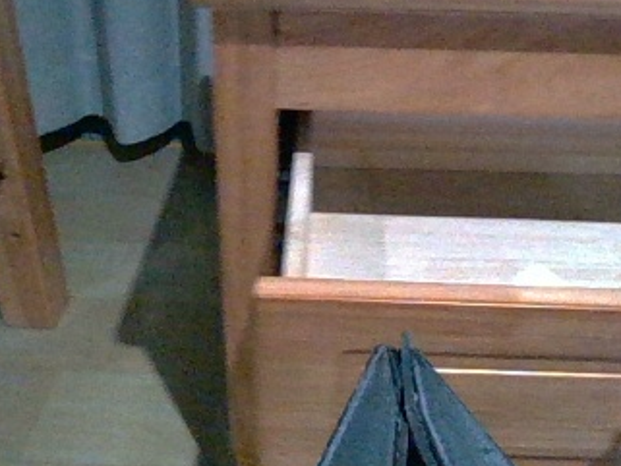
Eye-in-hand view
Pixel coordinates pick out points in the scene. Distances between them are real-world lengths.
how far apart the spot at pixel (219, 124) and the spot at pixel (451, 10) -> Approximately 5.9 in
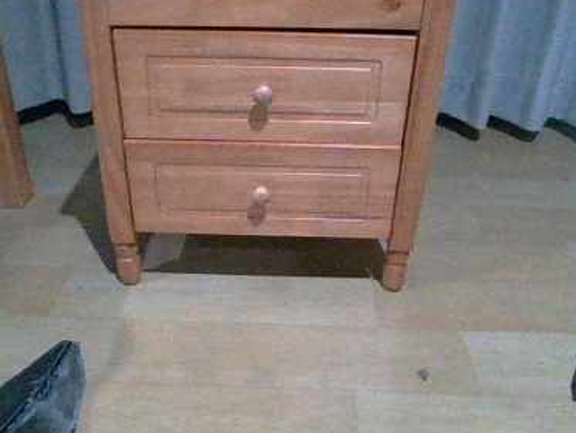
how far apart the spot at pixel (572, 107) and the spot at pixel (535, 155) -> Approximately 5.3 in
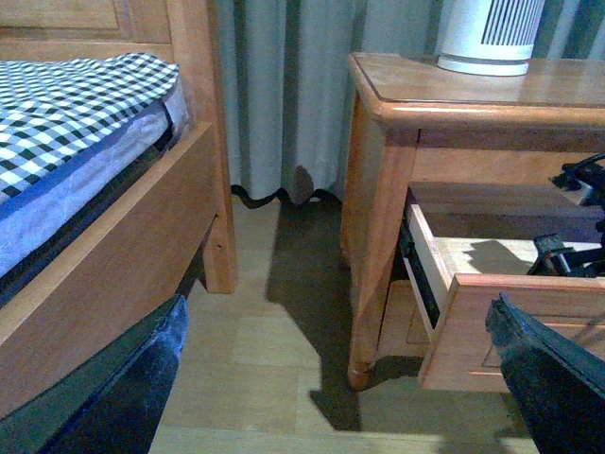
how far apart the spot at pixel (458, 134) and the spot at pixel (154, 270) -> Approximately 14.3 in
